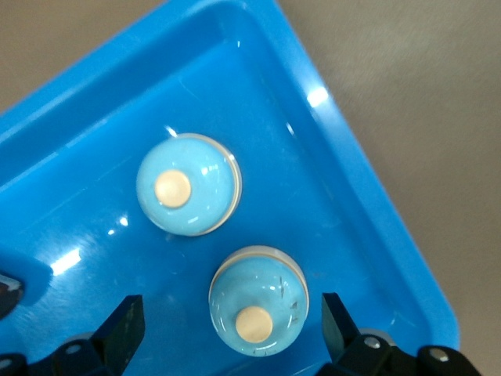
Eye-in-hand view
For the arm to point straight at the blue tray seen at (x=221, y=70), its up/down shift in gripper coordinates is 13.3 cm up.
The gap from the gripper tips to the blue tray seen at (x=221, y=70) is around 14.2 cm.
